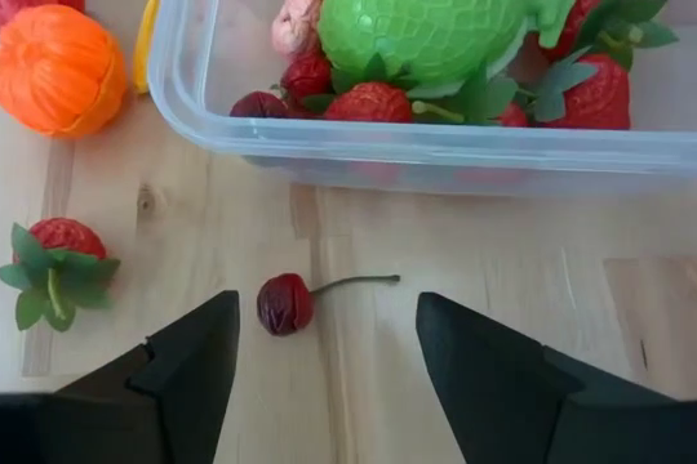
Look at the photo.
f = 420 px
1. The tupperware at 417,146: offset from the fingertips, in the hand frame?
Right by 2.1cm, then up by 4.1cm, then forward by 0.7cm
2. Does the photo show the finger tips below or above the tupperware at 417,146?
Below
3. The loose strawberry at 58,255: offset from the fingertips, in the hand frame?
Left by 9.0cm, then up by 0.0cm, then forward by 3.5cm
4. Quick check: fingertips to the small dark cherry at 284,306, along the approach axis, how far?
2.9cm
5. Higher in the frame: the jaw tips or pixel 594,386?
The jaw tips
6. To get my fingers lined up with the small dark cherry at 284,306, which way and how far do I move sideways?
Left by 1.2cm
